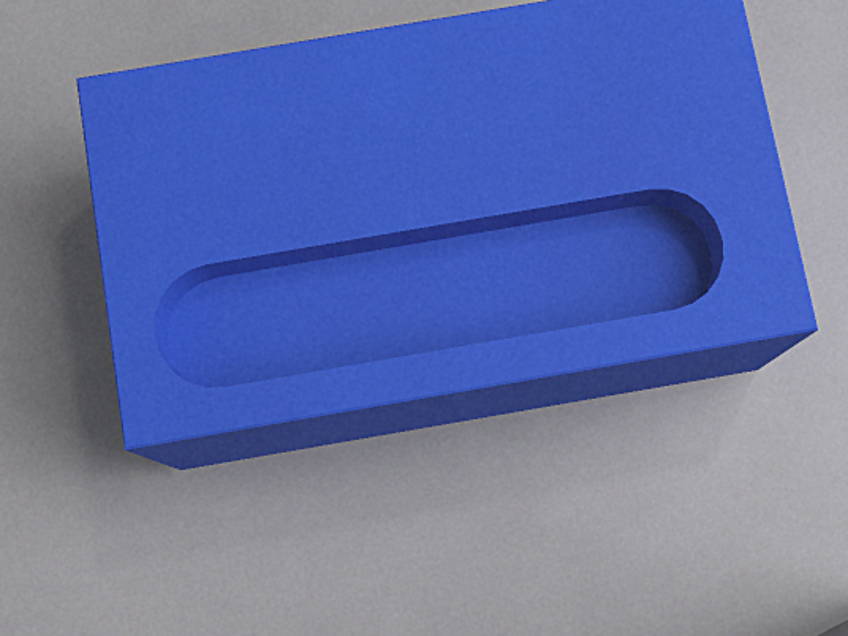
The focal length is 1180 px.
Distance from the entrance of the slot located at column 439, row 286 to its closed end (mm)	10
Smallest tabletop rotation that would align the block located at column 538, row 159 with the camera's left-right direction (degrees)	10
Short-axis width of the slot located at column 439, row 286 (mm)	25
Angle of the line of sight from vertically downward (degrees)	12
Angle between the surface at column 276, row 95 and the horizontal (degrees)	0
